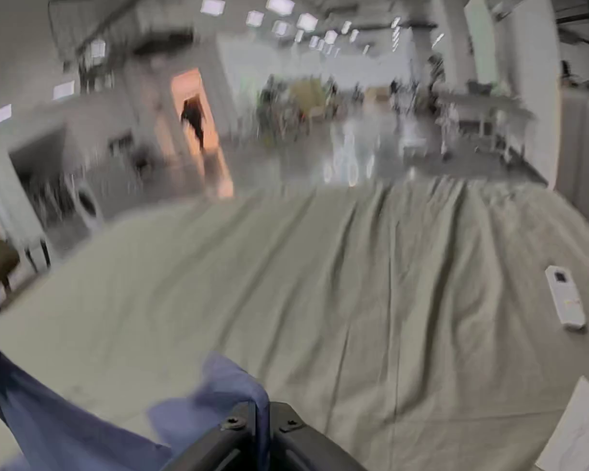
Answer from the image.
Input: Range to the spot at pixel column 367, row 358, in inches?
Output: It's 12.7 in away.
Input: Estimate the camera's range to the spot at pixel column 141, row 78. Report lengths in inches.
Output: The spot at pixel column 141, row 78 sits about 248.4 in away.
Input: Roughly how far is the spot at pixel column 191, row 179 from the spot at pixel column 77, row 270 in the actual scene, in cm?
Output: Around 390.2 cm, point to point.
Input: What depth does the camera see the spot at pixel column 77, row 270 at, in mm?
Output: 846 mm or so.
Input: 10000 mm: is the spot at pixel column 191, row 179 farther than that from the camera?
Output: nope
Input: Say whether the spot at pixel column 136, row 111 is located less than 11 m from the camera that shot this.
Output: yep
